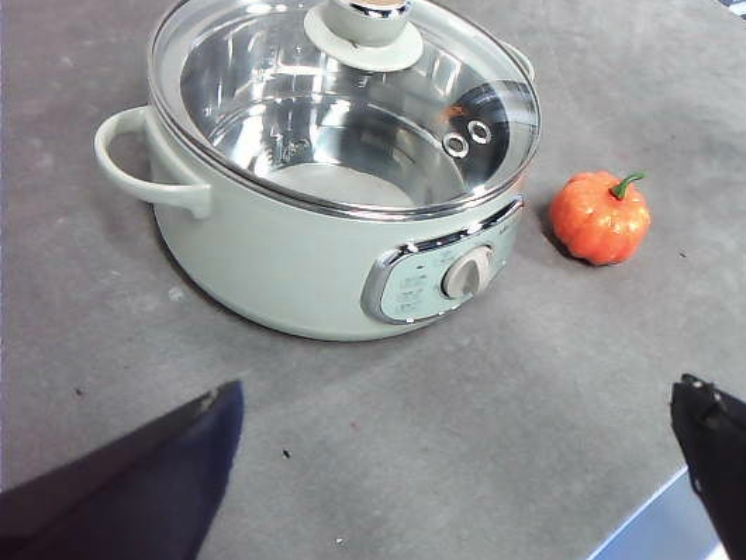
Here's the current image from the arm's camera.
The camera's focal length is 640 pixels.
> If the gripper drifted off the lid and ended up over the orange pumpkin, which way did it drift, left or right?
right
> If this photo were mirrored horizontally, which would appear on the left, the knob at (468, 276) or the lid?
the knob
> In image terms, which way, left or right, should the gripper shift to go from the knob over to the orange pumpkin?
right
